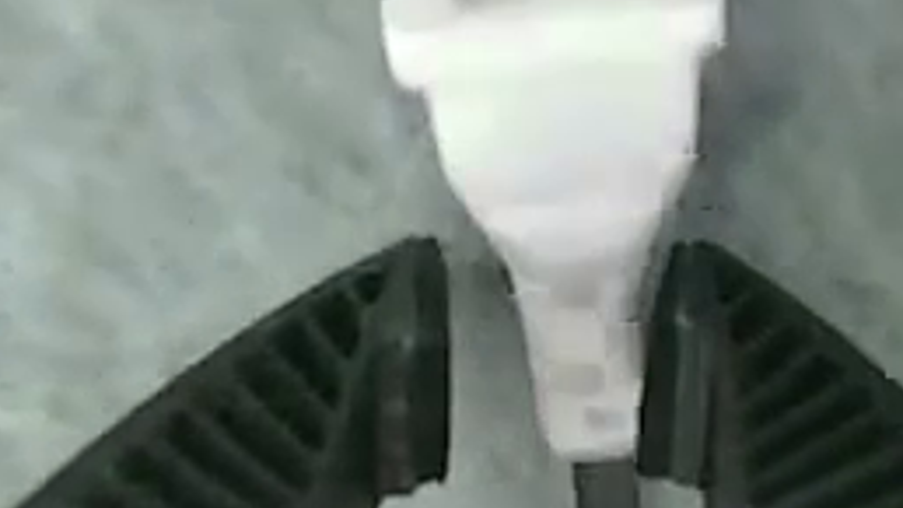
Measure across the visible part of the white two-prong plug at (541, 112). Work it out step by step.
Real span ≈ 2.1 cm
Endpoints: (402, 83), (693, 145)
Span in pixels = sqrt((693 - 402)^2 + (145 - 83)^2) = 298 px
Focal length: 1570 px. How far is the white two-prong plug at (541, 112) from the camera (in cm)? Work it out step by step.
Depth = focal length * real span / span in pixels = 1570 * 2.1 / 298 = 11.1 cm
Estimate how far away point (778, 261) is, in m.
0.131
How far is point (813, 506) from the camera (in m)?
0.098
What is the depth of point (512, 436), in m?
0.134
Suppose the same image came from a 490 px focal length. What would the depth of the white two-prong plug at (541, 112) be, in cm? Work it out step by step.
Depth = focal length * real span / span in pixels = 490 * 2.1 / 298 = 3.5 cm
